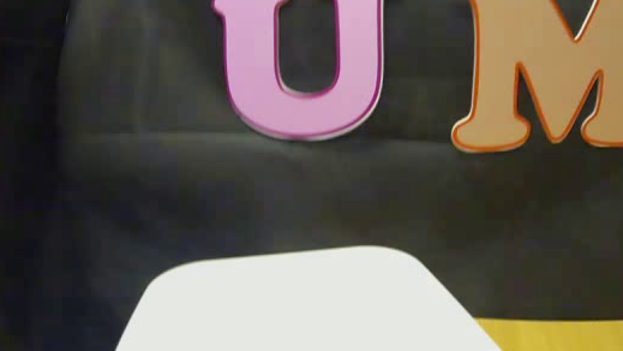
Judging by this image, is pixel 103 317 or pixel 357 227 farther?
pixel 103 317

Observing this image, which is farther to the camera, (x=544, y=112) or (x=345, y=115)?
(x=345, y=115)

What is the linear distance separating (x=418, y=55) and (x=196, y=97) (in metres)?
0.36

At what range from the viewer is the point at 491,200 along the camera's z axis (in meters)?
0.49

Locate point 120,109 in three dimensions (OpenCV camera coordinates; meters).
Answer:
(-0.378, -0.148, 0.672)

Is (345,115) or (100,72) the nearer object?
(345,115)

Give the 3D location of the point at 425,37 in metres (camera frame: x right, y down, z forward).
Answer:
(0.147, -0.211, 0.460)

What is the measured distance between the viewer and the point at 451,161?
0.50m

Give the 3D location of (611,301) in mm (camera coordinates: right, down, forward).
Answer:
(504, 238, 460)

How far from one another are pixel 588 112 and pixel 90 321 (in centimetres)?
115.2

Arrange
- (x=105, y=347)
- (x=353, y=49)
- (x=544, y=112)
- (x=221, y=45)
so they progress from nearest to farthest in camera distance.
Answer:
1. (x=544, y=112)
2. (x=353, y=49)
3. (x=221, y=45)
4. (x=105, y=347)

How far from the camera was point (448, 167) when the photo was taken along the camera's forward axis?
0.50m

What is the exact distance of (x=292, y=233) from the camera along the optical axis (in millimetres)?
615

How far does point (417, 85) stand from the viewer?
48.5 centimetres

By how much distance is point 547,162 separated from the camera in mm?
450

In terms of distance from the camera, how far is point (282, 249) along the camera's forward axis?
630mm

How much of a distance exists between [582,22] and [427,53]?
228 millimetres

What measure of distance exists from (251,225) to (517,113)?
462 mm

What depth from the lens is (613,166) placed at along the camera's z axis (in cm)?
41.2

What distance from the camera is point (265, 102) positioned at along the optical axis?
566 mm

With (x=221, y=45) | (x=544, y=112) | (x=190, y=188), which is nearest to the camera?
(x=544, y=112)

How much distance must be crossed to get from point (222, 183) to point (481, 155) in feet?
1.35

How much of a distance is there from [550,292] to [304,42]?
1.942 ft
